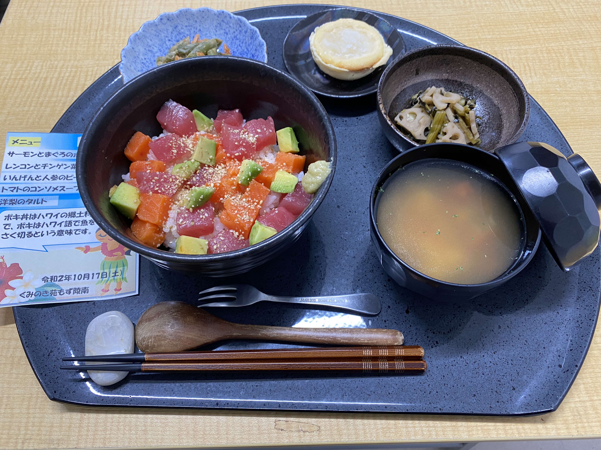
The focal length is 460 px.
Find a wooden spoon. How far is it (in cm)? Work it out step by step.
Pixel: (215, 329)
Edge pixels: (136, 325), (402, 338)
Span in the image = √((402 - 136)² + (338 - 325)²) = 266 px
True span ≈ 16.3 cm
Distance from the camera = focal length × true span / span in the image = 460 × 16.3 / 266 = 28.2 cm
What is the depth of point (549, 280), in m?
0.31
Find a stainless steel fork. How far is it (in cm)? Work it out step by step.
Pixel: (256, 295)
Edge pixels: (198, 293), (380, 306)
Span in the image = √((380 - 198)² + (306 - 293)²) = 182 px
True span ≈ 11.6 cm
Distance from the camera = focal length × true span / span in the image = 460 × 11.6 / 182 = 29.3 cm
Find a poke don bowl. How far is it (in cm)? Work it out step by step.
Pixel: (208, 164)
Edge pixels: (78, 182), (334, 146)
Span in the image = √((334 - 78)² + (182 - 146)²) = 259 px
True span ≈ 16.2 cm
Distance from the camera = focal length × true span / span in the image = 460 × 16.2 / 259 = 28.8 cm
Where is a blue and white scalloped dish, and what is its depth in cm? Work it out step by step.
Pixel: (190, 27)
Edge pixels: (121, 51), (256, 28)
Span in the image = √((256 - 121)² + (51 - 28)²) = 137 px
True span ≈ 11.7 cm
Distance from the camera = focal length × true span / span in the image = 460 × 11.7 / 137 = 39.3 cm
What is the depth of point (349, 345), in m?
0.28
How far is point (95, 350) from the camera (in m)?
0.28
